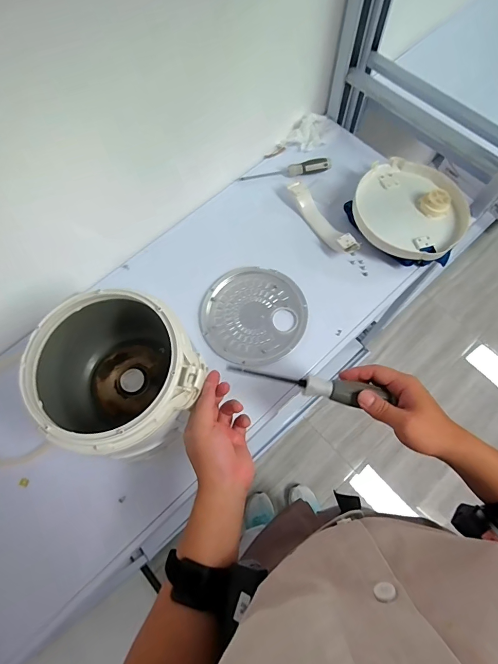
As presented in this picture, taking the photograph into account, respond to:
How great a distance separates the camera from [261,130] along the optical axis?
31.03 inches

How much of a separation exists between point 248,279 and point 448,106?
519 millimetres

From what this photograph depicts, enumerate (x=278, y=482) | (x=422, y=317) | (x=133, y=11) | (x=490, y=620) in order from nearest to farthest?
(x=490, y=620)
(x=133, y=11)
(x=278, y=482)
(x=422, y=317)

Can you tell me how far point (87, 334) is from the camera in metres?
0.542

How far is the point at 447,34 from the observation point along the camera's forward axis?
0.921 meters

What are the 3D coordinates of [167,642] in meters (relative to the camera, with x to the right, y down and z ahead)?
(-0.075, 0.286, 0.333)

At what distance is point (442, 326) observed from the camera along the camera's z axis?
168.7cm

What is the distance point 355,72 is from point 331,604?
2.958 feet

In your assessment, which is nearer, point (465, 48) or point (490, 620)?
point (490, 620)

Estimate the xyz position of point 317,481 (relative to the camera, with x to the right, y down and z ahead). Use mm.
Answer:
(280, 611, 1483)

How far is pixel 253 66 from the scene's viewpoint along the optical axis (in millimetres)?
722

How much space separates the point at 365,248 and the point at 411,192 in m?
0.163

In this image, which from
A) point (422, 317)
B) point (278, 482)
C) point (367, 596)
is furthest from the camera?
point (422, 317)

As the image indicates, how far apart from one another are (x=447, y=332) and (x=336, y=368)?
57.3 cm

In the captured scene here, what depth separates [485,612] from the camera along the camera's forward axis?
0.217 metres

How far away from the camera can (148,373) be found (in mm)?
536

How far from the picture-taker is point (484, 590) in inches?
9.17

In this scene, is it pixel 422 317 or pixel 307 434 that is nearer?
pixel 307 434

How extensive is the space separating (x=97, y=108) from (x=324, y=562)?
0.861 meters

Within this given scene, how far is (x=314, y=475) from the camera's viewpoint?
1.485 meters

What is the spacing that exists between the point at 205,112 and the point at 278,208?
26.6cm

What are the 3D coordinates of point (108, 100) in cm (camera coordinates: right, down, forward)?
(-28.4, -47.0, 73.3)
